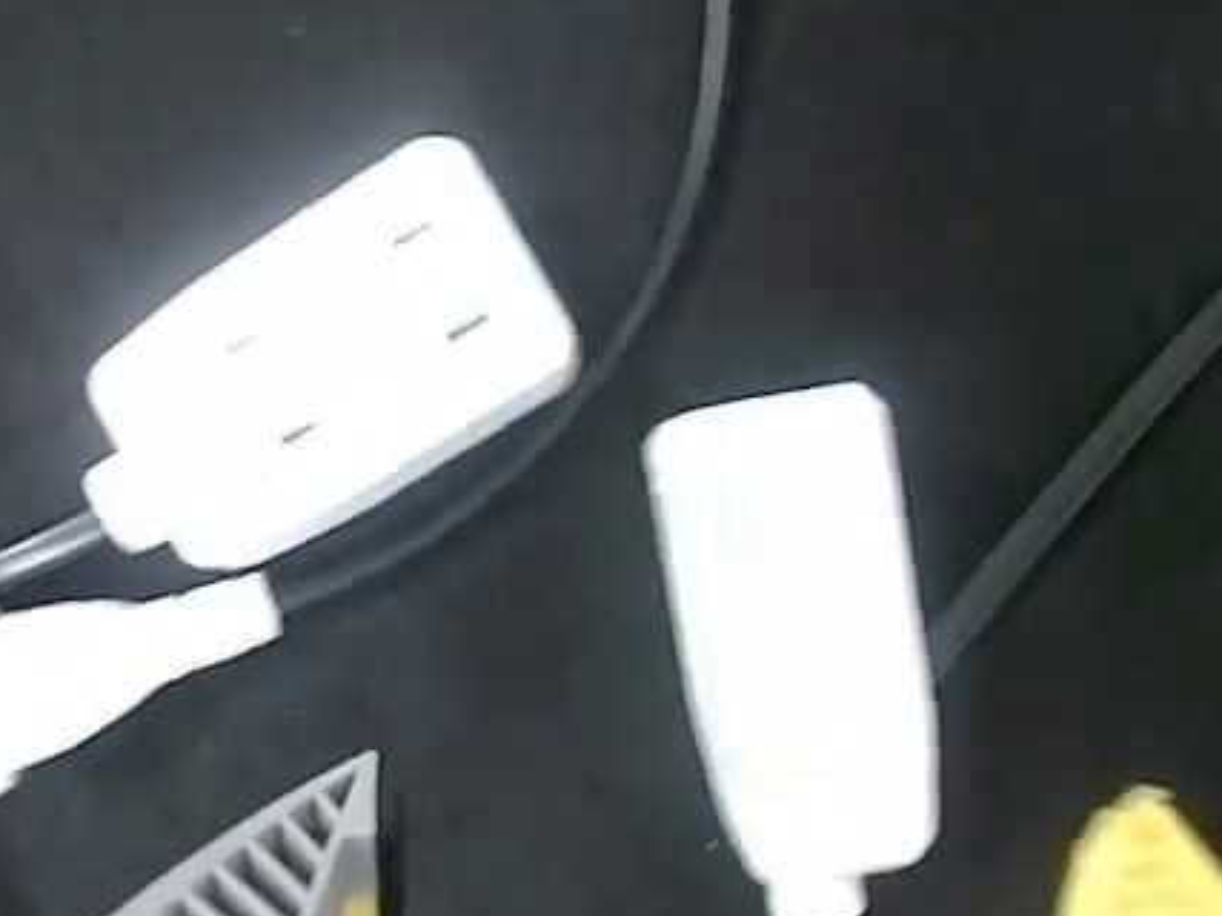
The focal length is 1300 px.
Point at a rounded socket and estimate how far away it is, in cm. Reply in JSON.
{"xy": [333, 353], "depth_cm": 14.0}
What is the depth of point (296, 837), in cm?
11.3
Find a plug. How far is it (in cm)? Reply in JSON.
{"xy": [47, 682], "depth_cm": 15.2}
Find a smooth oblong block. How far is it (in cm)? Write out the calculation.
Position in the image: (791, 625)
Edge pixels: (683, 682), (926, 644)
Size in the image = √((926 - 683)² + (682 - 644)²) = 246 px
Real size ≈ 2.6 cm
Distance from the camera = focal length × real size / size in the image = 1300 × 2.6 / 246 = 13.7 cm
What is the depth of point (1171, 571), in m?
0.151
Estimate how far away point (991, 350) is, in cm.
15.3
